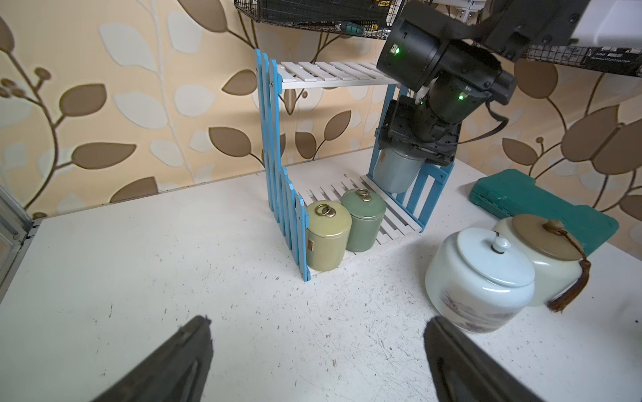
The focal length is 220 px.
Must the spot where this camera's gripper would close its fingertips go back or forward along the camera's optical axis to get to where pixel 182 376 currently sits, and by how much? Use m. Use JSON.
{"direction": "back", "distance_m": 0.017}

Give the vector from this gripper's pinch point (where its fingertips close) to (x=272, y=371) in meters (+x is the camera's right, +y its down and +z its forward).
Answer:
(-0.063, 0.156, 0.193)

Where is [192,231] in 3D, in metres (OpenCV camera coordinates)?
(-0.257, 0.059, 0.451)

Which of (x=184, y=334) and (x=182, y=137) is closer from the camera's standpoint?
(x=184, y=334)

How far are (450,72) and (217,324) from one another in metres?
0.427

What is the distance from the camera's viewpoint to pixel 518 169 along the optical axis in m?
0.711

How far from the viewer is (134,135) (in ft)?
1.557

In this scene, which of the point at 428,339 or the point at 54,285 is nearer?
the point at 428,339

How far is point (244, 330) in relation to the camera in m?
0.321

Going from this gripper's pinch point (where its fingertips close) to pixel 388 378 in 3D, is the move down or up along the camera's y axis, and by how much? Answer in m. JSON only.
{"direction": "down", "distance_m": 0.168}

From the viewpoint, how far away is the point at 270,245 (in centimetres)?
44.0

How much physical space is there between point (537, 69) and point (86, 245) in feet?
3.702

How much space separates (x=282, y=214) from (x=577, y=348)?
510 millimetres

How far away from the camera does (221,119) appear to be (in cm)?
54.0

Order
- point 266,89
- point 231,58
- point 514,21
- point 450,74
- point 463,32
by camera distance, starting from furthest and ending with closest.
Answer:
point 231,58
point 266,89
point 450,74
point 463,32
point 514,21

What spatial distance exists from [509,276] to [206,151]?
0.631 m

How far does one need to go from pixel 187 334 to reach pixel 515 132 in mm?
931

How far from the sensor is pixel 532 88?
2.098 ft

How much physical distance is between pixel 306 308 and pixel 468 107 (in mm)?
339

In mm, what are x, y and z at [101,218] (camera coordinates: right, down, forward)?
(-449, 35, 459)

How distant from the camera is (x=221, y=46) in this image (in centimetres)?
46.6

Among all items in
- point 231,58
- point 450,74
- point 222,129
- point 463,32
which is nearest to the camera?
point 463,32

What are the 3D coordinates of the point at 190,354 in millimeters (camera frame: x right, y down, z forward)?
(-47, 53, 81)

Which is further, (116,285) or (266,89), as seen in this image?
(116,285)

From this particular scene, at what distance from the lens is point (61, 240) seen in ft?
1.346

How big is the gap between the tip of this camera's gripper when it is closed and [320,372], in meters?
0.253

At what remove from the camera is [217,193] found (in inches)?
21.49
